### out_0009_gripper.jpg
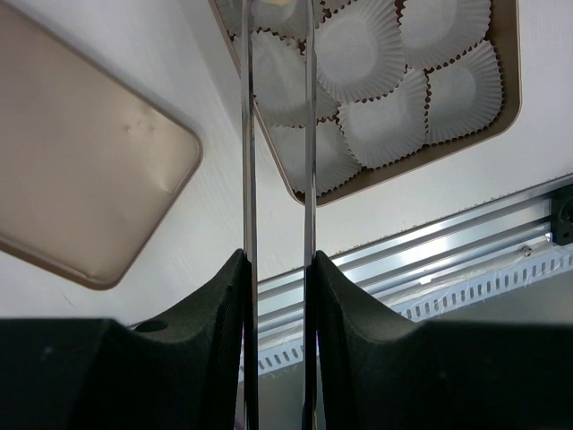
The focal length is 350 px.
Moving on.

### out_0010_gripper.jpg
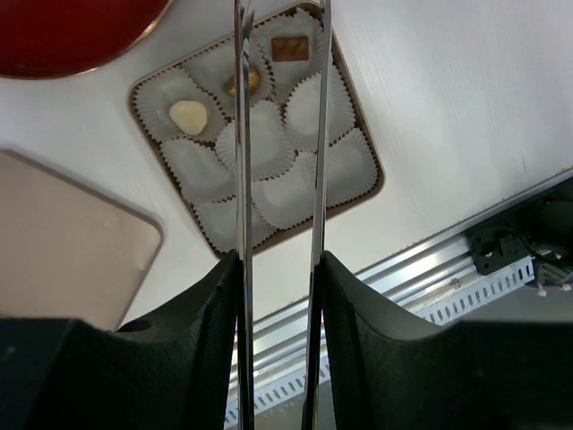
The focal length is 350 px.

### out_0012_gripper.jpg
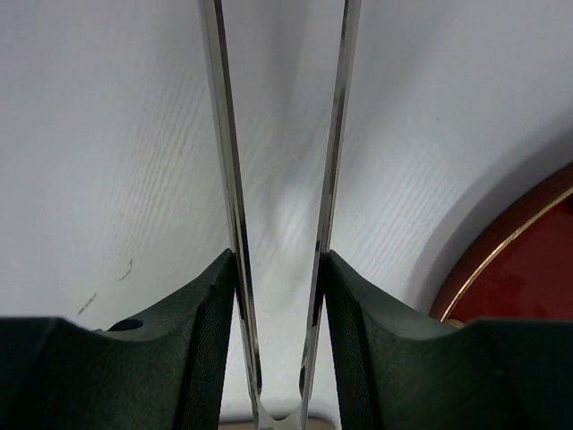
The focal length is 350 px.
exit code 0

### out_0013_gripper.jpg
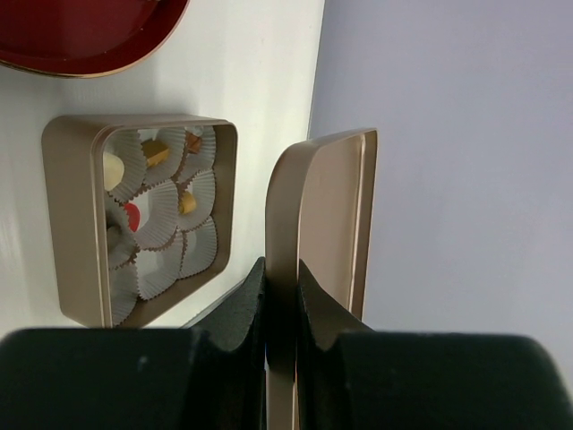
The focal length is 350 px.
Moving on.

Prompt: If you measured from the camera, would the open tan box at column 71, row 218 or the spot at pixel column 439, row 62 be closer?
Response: Checking the open tan box at column 71, row 218 against the spot at pixel column 439, row 62, the one with less depth is the open tan box at column 71, row 218.

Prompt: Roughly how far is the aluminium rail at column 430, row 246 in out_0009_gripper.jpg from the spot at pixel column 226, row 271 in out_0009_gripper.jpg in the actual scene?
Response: A string stretched from the aluminium rail at column 430, row 246 in out_0009_gripper.jpg to the spot at pixel column 226, row 271 in out_0009_gripper.jpg would measure 311 millimetres.

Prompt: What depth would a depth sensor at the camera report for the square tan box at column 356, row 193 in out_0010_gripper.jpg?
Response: The distance between the lens and the square tan box at column 356, row 193 in out_0010_gripper.jpg is 361 millimetres.

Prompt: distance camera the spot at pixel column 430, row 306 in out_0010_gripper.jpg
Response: The spot at pixel column 430, row 306 in out_0010_gripper.jpg has a depth from the camera of 456 millimetres.

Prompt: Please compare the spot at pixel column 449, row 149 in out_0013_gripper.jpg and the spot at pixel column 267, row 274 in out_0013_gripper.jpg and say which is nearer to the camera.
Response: For the spot at pixel column 449, row 149 in out_0013_gripper.jpg versus the spot at pixel column 267, row 274 in out_0013_gripper.jpg, closer to the camera is the spot at pixel column 267, row 274 in out_0013_gripper.jpg.

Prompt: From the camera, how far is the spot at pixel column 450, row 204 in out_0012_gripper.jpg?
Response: The spot at pixel column 450, row 204 in out_0012_gripper.jpg appears at a camera distance of 184 millimetres.

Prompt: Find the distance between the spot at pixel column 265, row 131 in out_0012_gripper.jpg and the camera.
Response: The distance between the lens and the spot at pixel column 265, row 131 in out_0012_gripper.jpg is 170 millimetres.

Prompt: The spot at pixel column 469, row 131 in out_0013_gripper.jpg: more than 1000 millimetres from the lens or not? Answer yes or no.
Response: No.

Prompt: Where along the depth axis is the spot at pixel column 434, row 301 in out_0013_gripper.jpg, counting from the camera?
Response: As far as I can tell, the spot at pixel column 434, row 301 in out_0013_gripper.jpg is 846 millimetres from the camera.

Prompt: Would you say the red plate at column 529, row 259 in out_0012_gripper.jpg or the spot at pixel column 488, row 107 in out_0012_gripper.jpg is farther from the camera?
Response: Depth comparison of the red plate at column 529, row 259 in out_0012_gripper.jpg and the spot at pixel column 488, row 107 in out_0012_gripper.jpg: the farther is the red plate at column 529, row 259 in out_0012_gripper.jpg.

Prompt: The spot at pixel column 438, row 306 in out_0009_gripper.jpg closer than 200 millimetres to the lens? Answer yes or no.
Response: No.

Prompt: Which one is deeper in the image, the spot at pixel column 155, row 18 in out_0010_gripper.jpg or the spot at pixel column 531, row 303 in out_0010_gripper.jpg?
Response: Depth comparison of the spot at pixel column 531, row 303 in out_0010_gripper.jpg and the spot at pixel column 155, row 18 in out_0010_gripper.jpg: the farther is the spot at pixel column 531, row 303 in out_0010_gripper.jpg.

